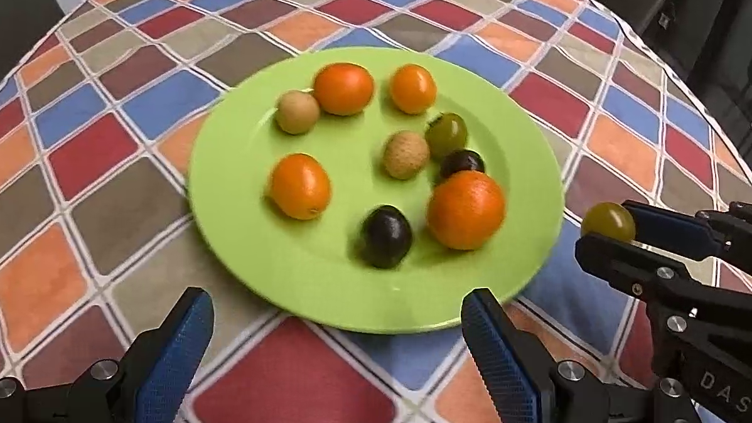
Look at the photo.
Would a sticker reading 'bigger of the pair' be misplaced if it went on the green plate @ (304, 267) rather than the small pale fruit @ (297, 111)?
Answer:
No
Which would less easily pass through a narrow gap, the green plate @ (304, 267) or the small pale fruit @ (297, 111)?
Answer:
The green plate
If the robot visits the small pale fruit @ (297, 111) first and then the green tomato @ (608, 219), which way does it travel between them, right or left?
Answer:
Right
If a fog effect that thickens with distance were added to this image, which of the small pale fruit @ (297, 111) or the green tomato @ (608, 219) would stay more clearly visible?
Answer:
The green tomato
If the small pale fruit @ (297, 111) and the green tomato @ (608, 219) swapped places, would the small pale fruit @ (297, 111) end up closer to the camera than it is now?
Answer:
Yes
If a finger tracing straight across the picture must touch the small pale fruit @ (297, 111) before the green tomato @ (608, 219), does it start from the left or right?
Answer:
Left
